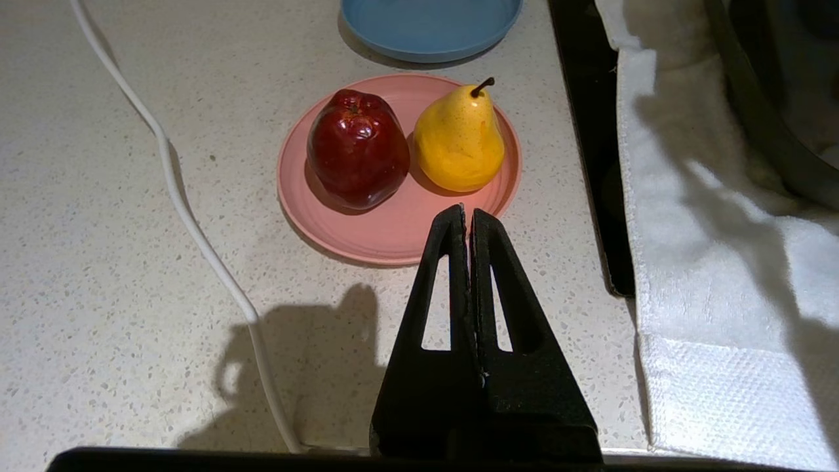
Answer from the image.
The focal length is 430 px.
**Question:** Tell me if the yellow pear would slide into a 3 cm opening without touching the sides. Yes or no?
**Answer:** no

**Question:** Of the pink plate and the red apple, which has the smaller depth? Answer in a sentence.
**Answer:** In this photo, of the pink plate and the red apple, the one closer to the camera is the red apple.

